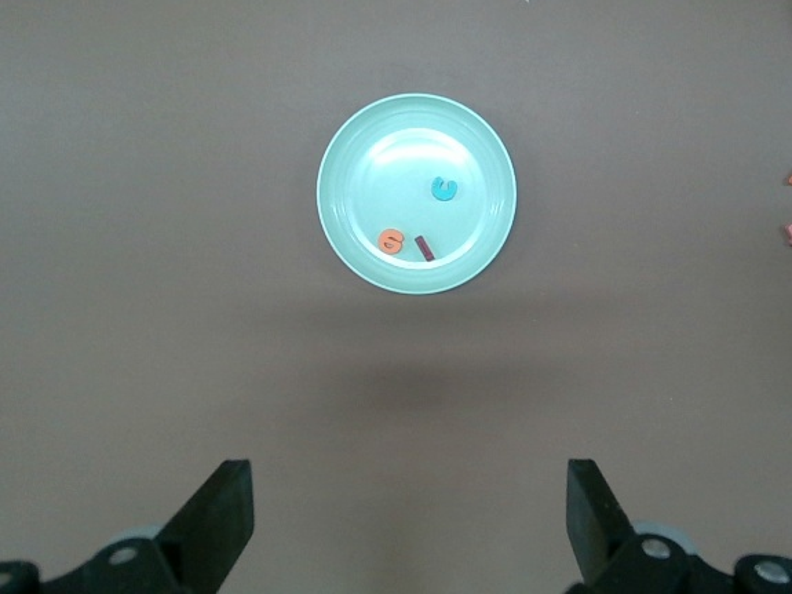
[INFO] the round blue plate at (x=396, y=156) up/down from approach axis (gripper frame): 143 millimetres up
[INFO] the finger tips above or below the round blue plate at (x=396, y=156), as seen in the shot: below
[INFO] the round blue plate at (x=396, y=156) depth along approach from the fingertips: 390 millimetres
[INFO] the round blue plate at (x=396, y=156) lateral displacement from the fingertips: 40 millimetres to the left
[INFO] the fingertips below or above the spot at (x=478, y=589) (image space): above
